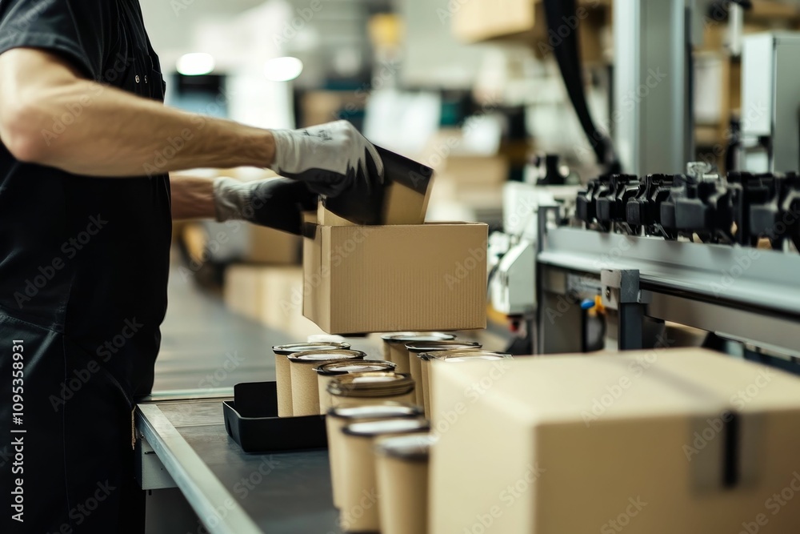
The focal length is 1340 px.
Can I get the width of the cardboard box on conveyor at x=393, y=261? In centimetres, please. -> My estimate is 18cm.
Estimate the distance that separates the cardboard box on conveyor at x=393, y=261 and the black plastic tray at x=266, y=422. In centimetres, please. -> Roughly 22cm in a straight line.
